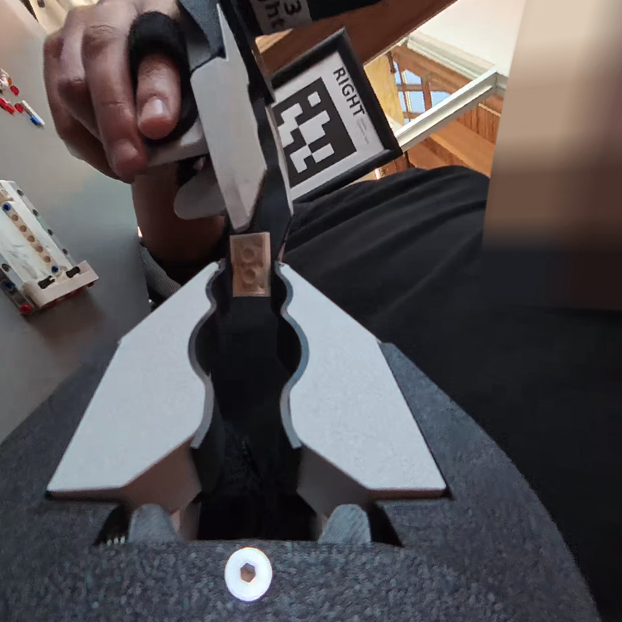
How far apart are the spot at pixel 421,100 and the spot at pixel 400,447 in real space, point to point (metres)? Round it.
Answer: About 5.83 m, straight-line.
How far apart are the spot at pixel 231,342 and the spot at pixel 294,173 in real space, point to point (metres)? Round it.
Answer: About 0.49 m, straight-line.
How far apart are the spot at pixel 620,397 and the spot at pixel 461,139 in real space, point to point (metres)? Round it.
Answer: About 4.97 m, straight-line.
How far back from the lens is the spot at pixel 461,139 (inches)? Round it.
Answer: Estimated at 181 in.
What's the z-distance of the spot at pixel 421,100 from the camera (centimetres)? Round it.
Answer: The spot at pixel 421,100 sits about 508 cm away.
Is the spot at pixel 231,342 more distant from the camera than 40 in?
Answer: No.
